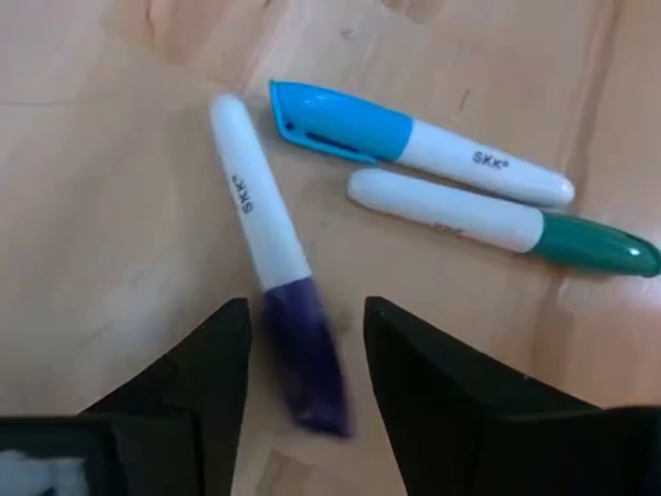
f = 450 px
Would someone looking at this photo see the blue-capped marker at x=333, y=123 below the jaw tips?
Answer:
No.
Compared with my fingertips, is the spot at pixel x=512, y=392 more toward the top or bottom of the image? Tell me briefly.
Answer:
The spot at pixel x=512, y=392 is nearer the bottom of the image than the fingertips.
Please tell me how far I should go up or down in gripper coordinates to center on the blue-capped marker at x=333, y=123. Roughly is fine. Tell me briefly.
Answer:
The gripper should go 2 inches up.
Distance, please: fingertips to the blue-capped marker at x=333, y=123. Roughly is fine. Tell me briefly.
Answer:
Estimated at 2 inches.
